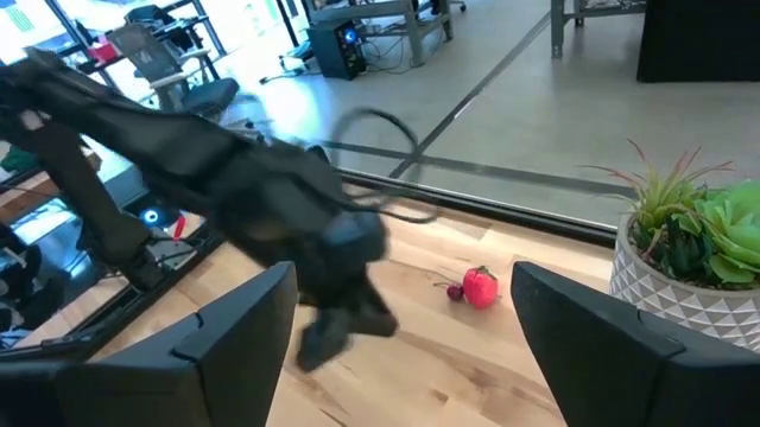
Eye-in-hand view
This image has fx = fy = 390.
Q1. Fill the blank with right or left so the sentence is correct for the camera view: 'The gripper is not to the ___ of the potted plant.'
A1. right

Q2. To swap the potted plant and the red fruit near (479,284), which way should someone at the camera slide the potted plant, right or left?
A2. left

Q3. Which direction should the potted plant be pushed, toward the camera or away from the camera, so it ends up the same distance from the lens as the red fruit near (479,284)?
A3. away from the camera

